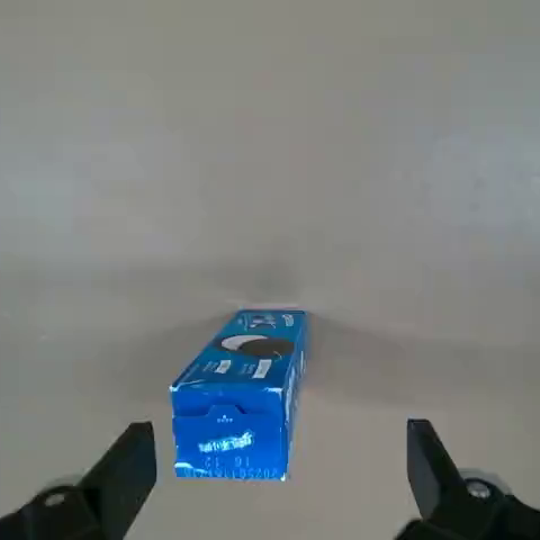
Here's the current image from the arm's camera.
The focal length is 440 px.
- how far forward along the gripper's axis is the blue packet at pixel 243,394 relative to the finger tips
I need it in metres. Format: JSON
- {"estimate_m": 0.074}
- Give the horizontal offset in the image from the fingertips to the blue packet at pixel 243,394. I need it in metres. Format: JSON Use signs: + is right.
- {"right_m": -0.026}
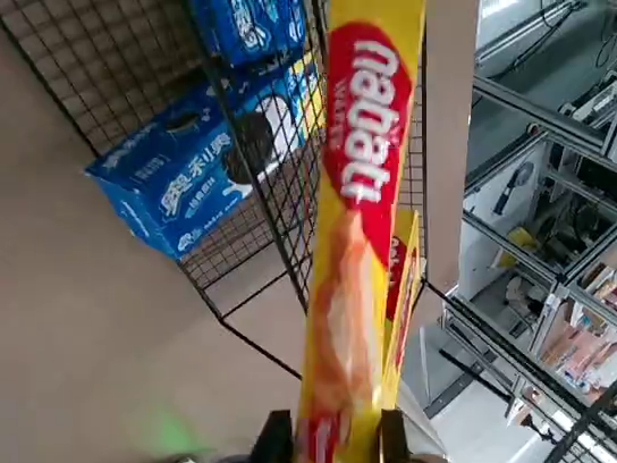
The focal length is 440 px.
- Give the horizontal offset in the image from the fingertips to the yellow packet at pixel 351,274. I need it in metres. Format: JSON Count right as positive.
- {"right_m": 0.005}
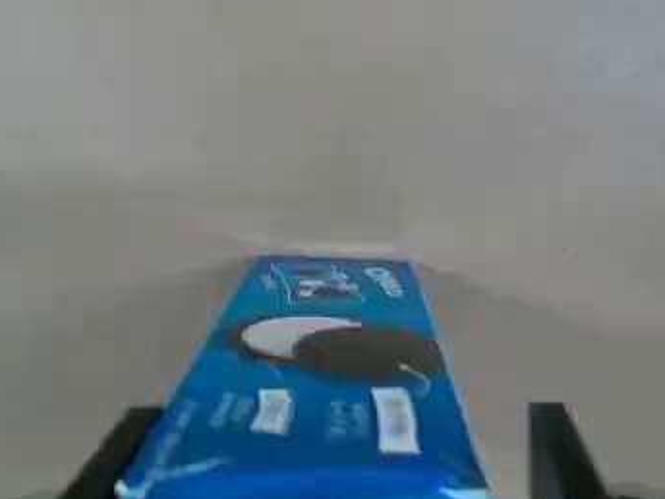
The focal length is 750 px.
- Give the horizontal offset in the image from the fingertips to the packet at pixel 318,445. I need it in metres. Format: JSON Use signs: + is right.
- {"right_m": -0.006}
